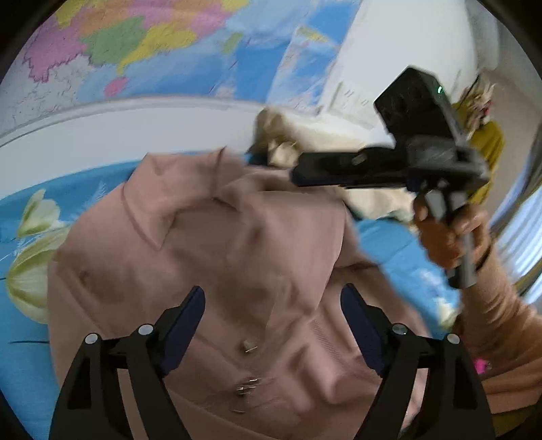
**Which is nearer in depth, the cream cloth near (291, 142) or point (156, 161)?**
point (156, 161)

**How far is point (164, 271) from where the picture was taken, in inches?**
~8.6 in

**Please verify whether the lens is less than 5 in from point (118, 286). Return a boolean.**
false

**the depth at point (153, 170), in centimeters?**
~25.9 cm

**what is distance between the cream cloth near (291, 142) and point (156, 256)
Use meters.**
~0.291 m

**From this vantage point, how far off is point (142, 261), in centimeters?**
~21.1 cm

